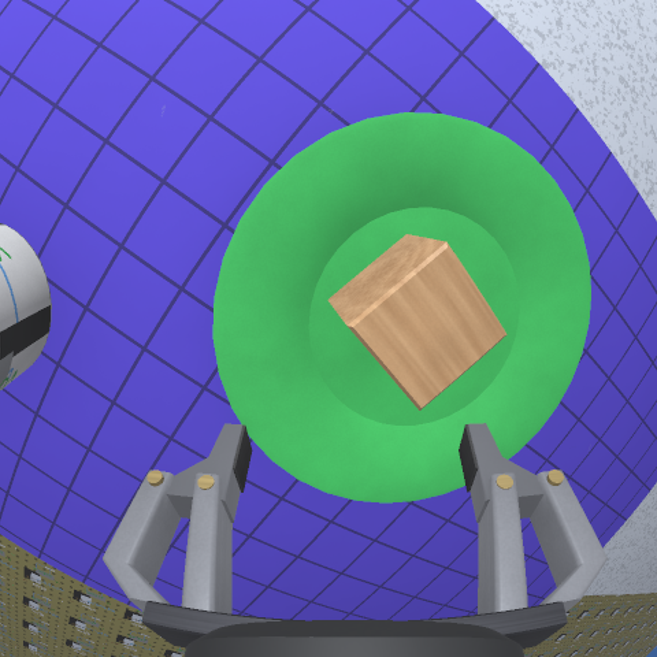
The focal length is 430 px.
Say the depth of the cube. 0.142 m
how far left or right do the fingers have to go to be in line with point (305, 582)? left: 0.027 m
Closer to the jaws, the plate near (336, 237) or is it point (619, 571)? the plate
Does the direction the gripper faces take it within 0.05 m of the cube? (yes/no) yes
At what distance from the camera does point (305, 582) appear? 0.228 m
